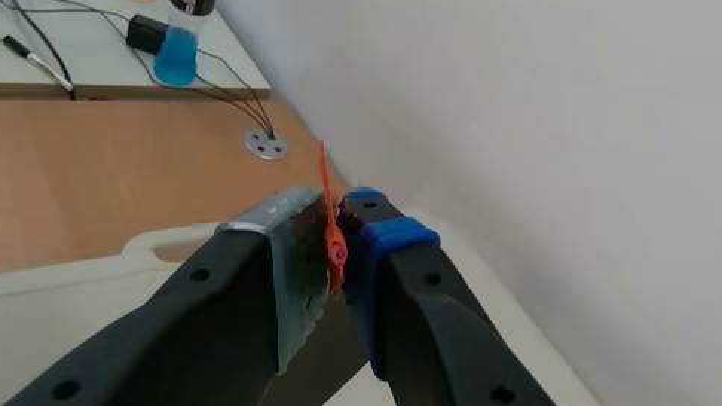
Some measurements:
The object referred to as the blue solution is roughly 9.0 cm long.
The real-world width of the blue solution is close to 5.8 cm.
